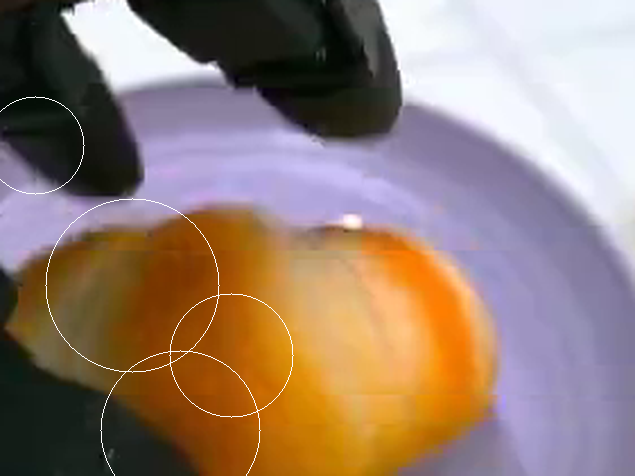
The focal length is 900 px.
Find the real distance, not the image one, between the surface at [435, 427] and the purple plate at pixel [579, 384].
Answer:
0.056 m
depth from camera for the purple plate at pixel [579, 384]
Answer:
0.218 m
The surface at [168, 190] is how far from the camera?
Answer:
0.268 m
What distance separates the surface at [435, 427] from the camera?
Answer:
0.177 m
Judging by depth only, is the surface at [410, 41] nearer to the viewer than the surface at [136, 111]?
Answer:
no
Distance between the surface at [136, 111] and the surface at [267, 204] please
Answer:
0.050 m
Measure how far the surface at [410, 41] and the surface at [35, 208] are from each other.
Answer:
0.161 m
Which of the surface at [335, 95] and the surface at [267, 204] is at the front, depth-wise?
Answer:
the surface at [335, 95]
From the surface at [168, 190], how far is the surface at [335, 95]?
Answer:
0.135 m
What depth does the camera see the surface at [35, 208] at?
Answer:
0.259 m
